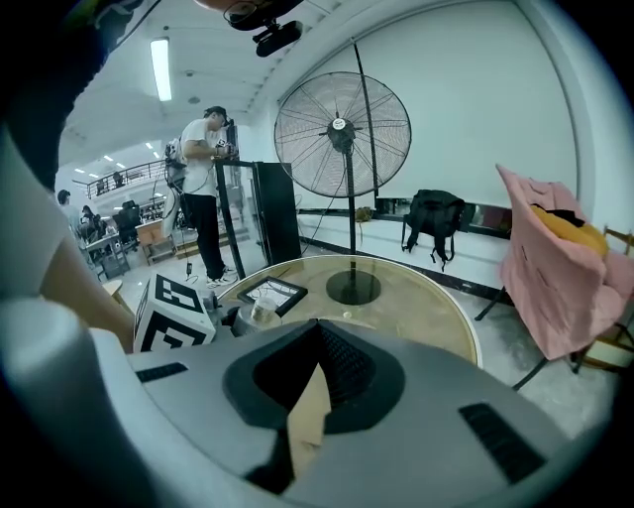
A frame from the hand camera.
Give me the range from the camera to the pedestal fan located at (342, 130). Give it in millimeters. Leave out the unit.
693
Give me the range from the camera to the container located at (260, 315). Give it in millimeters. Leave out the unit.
191
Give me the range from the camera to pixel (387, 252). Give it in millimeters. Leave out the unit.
1315
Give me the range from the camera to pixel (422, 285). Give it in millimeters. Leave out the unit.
367
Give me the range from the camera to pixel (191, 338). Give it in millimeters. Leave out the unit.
99
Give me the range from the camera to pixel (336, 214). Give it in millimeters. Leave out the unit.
2079
